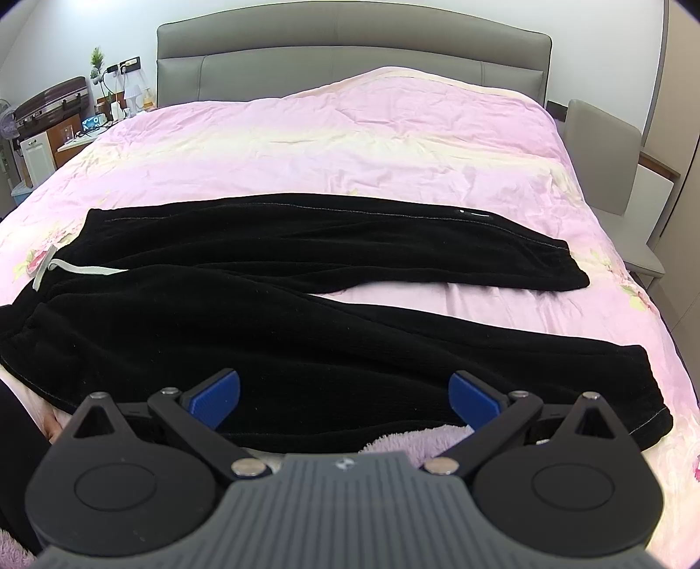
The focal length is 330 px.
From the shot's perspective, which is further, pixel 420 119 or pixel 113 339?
pixel 420 119

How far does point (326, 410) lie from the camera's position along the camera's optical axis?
295mm

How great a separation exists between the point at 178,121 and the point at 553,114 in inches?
67.55

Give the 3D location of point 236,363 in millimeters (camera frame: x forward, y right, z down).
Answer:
(324, -117, 73)

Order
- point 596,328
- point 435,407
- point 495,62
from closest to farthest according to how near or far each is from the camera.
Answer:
point 435,407 → point 596,328 → point 495,62

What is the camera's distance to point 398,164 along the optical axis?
708 millimetres

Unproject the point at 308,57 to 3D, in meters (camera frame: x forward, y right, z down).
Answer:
(1.160, -0.171, -1.043)

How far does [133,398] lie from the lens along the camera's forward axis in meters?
0.284

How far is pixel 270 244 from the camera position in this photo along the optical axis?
0.468 meters

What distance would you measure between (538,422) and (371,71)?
1.418m

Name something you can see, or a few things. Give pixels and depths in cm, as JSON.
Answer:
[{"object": "grey chair", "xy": [613, 175], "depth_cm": 95.2}]

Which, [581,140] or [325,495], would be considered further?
[581,140]

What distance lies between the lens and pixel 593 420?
0.069 m

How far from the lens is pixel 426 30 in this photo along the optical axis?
1.048m

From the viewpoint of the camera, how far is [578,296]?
429 mm

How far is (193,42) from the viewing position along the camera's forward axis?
3.749 ft

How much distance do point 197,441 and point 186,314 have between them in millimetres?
323

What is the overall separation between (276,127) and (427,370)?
866mm
